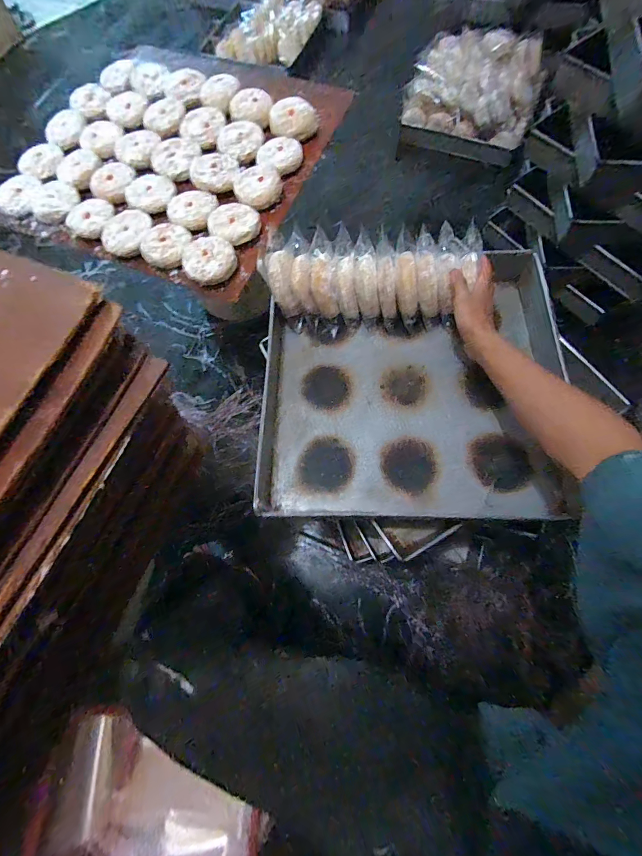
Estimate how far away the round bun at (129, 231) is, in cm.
65.6
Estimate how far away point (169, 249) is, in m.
0.622
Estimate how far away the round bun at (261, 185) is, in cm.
66.4
